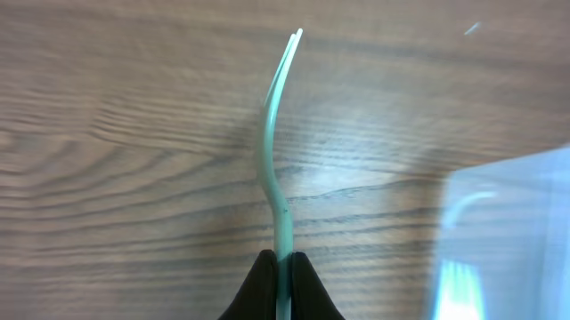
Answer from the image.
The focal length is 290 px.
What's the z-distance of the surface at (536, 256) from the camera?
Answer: 18.9 centimetres
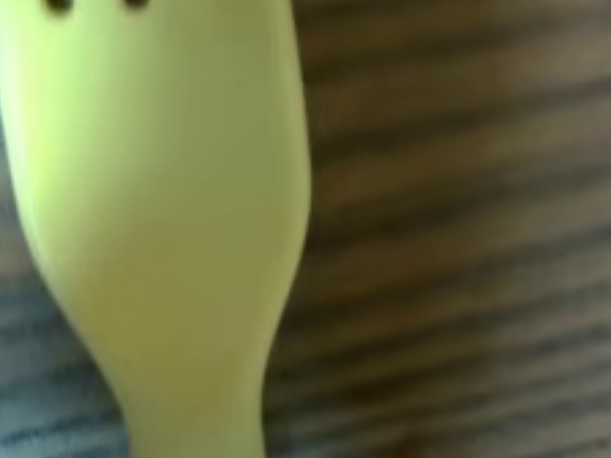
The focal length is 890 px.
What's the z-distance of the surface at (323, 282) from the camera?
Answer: 8.7 centimetres
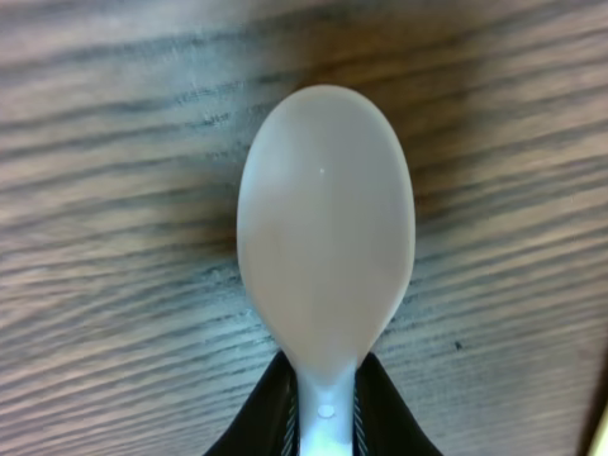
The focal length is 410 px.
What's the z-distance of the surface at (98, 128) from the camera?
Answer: 7.8 centimetres
